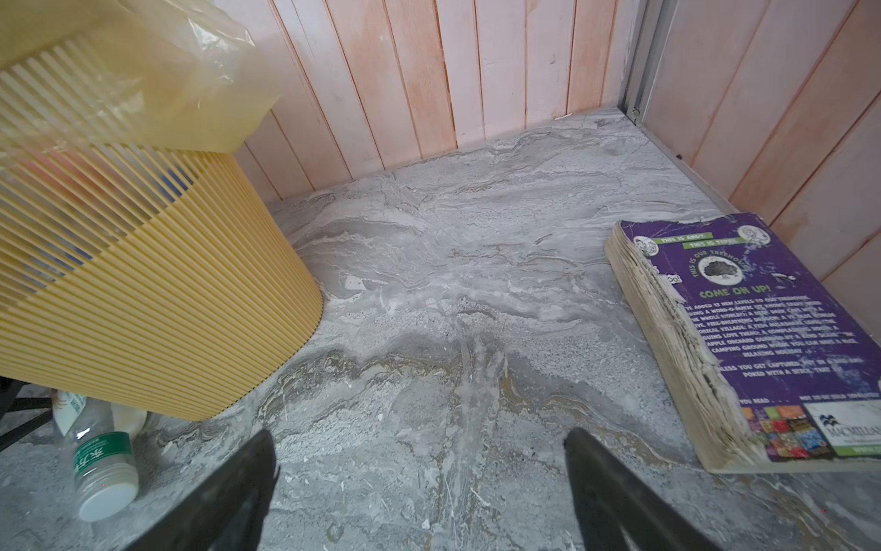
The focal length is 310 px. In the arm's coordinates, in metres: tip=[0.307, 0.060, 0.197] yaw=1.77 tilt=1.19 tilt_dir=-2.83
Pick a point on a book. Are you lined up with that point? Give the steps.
Book: pixel (769, 364)
Where the gripper would land, going straight down: (483, 508)
Gap right in the image ≈ 0.212 m
Gap up in the image ≈ 0.068 m
Image right, in the arm's axes = (cos(yaw), sin(yaw)) = (cos(1.77), sin(1.77)) = (-0.198, 0.980)
Image up, in the arm's axes = (-sin(yaw), cos(yaw)) = (-0.980, -0.198)
Move = gap right · image right + gap up · image up = 0.212 · (-0.198, 0.980) + 0.068 · (-0.980, -0.198) = (-0.109, 0.194) m
Target = tip + move = (0.307, 0.060) + (-0.109, 0.194) = (0.198, 0.254) m
Length of the move = √((-0.109)² + 0.194²) = 0.223 m
Lined up (within 0.02 m)? 0.223 ≥ 0.02, so no
